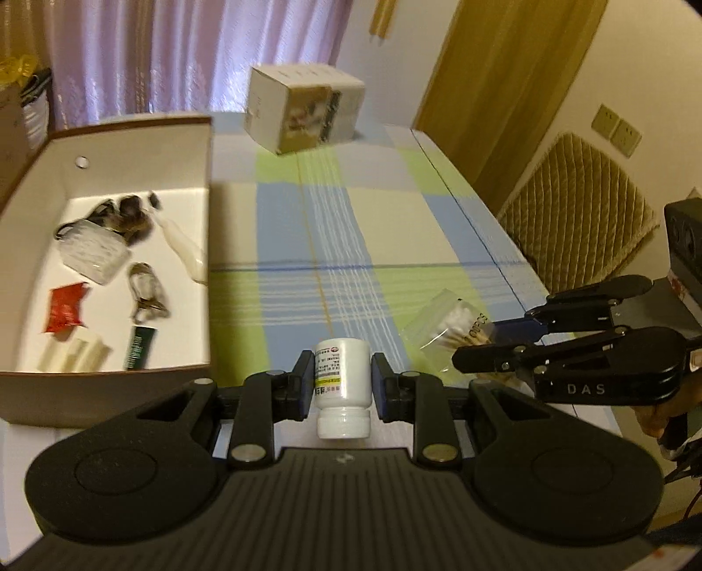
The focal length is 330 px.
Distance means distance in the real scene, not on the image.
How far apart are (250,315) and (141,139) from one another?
27.7cm

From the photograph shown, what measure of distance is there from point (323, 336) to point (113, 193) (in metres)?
0.368

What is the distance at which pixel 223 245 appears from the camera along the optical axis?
38.1 cm

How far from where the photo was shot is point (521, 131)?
86.9cm

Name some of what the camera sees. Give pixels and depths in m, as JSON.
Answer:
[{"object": "white pill bottle", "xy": [341, 387], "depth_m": 0.128}, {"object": "bag", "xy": [448, 325], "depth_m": 0.209}, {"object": "padded chair", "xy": [579, 207], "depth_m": 0.765}, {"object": "open cardboard box", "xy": [188, 307], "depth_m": 0.314}, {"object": "white printed carton", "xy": [303, 110], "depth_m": 0.498}, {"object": "table", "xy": [334, 246], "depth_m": 0.429}]

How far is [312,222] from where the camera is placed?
44.9 centimetres

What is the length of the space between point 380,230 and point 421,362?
21.2 centimetres

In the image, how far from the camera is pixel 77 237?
0.291 meters

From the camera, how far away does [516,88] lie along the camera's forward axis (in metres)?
0.734

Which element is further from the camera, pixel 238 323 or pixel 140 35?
pixel 140 35

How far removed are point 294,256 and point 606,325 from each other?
340mm

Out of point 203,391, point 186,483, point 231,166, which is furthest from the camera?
point 231,166

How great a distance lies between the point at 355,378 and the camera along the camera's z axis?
0.431 feet

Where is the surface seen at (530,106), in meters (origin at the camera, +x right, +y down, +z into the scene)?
(0.568, -0.534, 0.795)

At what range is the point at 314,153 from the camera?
22.52 inches

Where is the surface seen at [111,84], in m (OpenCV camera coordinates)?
(-1.006, -0.834, 0.933)

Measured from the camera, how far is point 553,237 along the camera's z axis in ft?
2.820

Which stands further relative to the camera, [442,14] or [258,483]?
[442,14]
